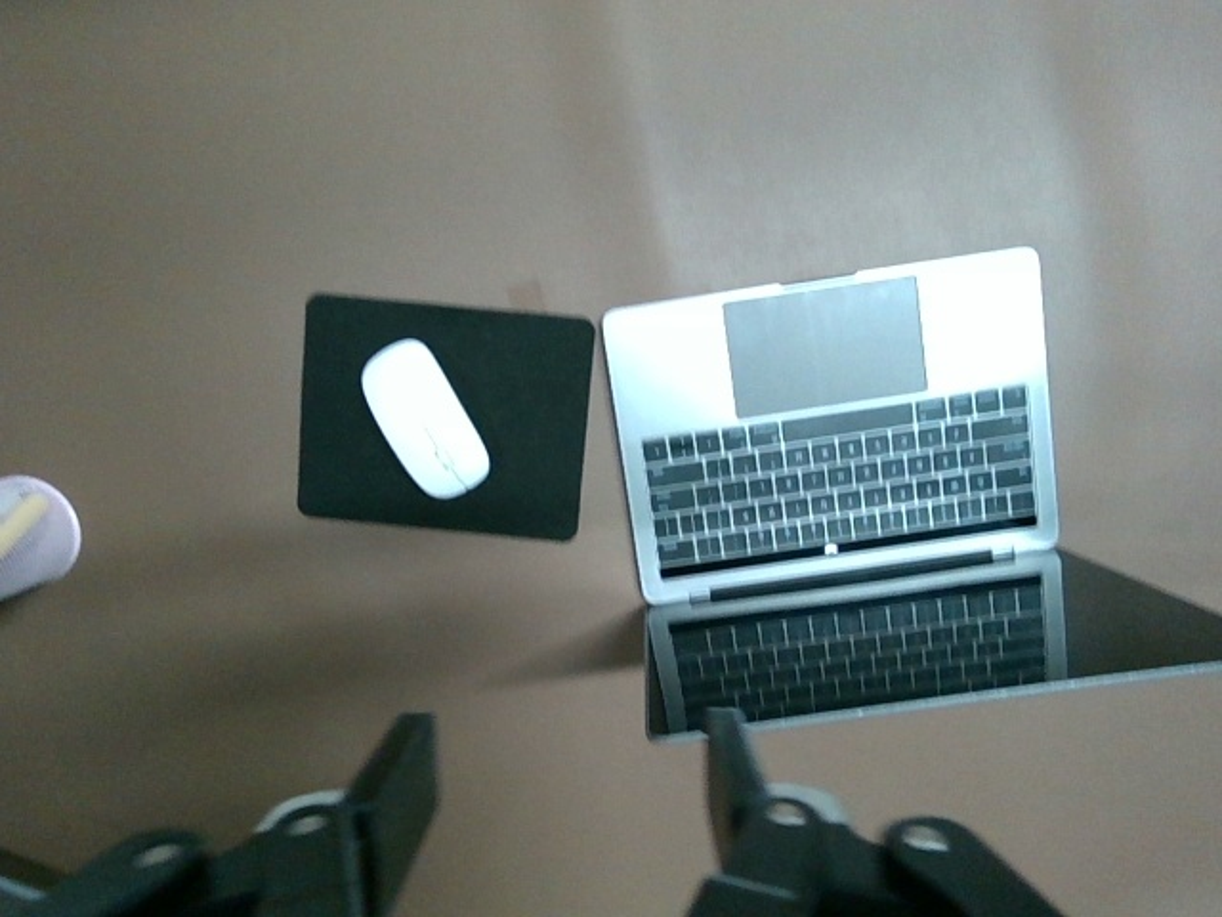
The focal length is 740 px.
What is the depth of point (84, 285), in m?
0.523
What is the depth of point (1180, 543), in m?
0.527
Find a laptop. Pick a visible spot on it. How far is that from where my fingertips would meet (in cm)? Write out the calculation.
Where the fingertips would meet: pixel (570, 746), depth ≈ 16.4 cm
Laptop: pixel (842, 430), depth ≈ 51.8 cm
Ahead = object depth - fingertip depth = 51.8 - 16.4 = 35.4 cm
Right of the fingertips ≈ 16.8 cm
Down from the fingertips ≈ -8.7 cm
Straight-line distance = √(ahead² + right² + down²) = √(35.4² + 16.8² + (-8.7)²) = 40.1 cm
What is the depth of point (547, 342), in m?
0.520
